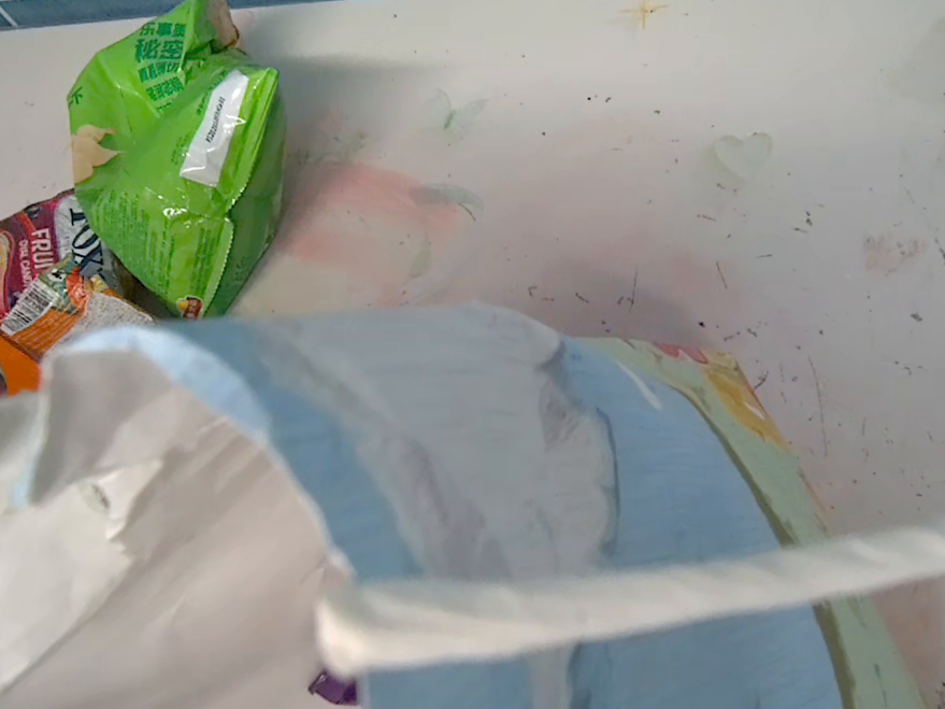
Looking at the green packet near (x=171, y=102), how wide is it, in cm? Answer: 15.3 centimeters
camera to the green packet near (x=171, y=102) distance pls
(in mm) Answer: 426 millimeters
